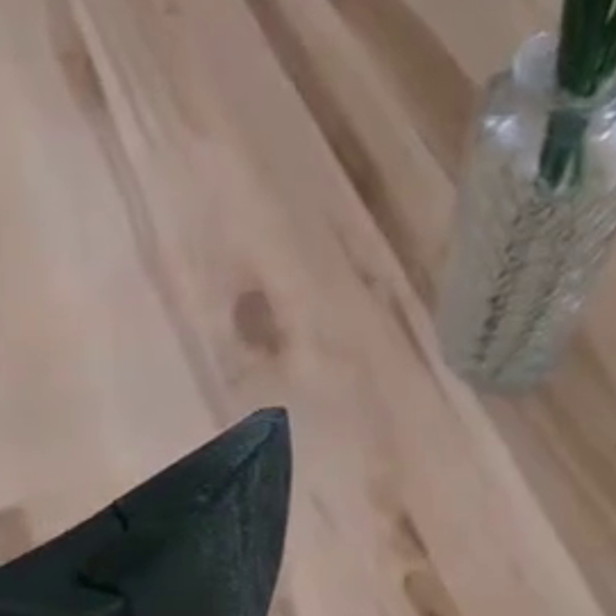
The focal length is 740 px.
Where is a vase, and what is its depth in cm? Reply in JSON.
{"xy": [558, 157], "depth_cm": 20.3}
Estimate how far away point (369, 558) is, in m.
0.25
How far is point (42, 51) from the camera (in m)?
0.38
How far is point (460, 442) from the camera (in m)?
0.28
